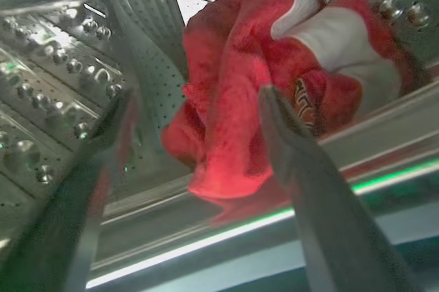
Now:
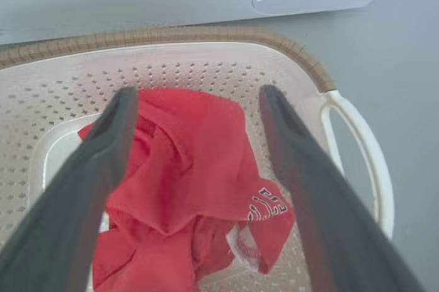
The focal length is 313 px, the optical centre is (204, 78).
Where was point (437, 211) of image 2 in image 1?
out of view
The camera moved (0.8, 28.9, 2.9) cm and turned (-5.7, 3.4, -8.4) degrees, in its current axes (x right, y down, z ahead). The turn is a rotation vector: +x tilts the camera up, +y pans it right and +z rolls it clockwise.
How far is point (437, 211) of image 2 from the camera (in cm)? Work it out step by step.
In image 1: out of view, so can't triangulate
Depth ≈ 36.9 cm
